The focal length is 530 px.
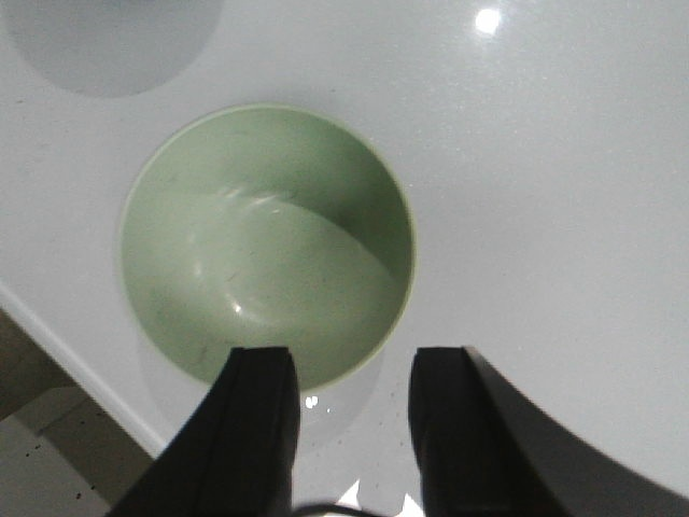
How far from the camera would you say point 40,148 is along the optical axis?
0.31 meters

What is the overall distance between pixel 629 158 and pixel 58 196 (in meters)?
0.32

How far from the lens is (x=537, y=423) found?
82mm

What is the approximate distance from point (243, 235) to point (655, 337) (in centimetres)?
22.0

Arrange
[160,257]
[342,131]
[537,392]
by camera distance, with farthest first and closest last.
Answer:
1. [537,392]
2. [160,257]
3. [342,131]

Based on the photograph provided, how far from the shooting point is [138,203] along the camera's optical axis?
9.36 inches

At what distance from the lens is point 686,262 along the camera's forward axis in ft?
0.92

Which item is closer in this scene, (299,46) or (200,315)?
(200,315)

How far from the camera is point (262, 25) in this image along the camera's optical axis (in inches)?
12.23

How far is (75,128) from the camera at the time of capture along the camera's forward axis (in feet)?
1.02

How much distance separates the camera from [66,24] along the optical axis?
1.042ft

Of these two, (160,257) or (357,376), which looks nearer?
(160,257)

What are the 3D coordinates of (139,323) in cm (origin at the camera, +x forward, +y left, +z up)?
(22.9, 8.7, -3.3)

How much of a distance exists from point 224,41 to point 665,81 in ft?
0.81

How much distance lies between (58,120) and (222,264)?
0.14 metres

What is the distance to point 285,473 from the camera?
0.09m

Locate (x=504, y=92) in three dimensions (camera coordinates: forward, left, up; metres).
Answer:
(0.296, -0.091, 0.086)

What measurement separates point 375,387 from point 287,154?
129 mm

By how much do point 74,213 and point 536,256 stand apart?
0.847 ft

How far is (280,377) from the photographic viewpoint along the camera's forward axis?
99mm

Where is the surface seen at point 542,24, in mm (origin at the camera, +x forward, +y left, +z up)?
(300, -113, 124)

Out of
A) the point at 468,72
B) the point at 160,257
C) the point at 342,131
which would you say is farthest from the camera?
the point at 468,72
